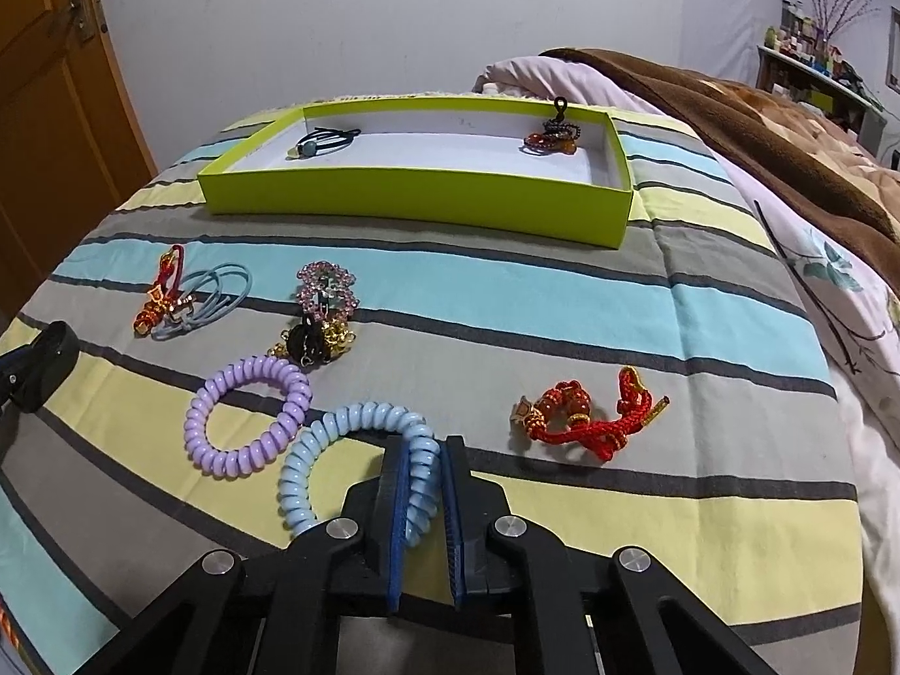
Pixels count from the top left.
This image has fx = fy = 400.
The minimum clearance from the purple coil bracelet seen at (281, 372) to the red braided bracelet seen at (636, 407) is 7.2 centimetres.
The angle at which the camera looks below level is 49°.
